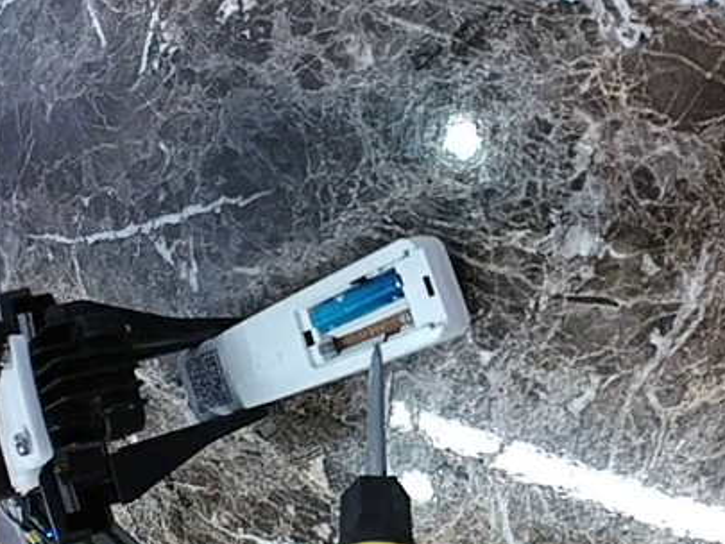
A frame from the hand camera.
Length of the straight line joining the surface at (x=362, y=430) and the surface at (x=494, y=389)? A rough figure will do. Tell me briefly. approx 6 cm
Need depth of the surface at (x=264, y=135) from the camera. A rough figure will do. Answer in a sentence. The surface at (x=264, y=135) sits about 27 cm away.
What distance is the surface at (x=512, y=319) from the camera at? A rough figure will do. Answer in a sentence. Its depth is about 20 cm.
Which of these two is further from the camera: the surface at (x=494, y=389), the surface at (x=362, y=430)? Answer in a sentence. That's the surface at (x=362, y=430).
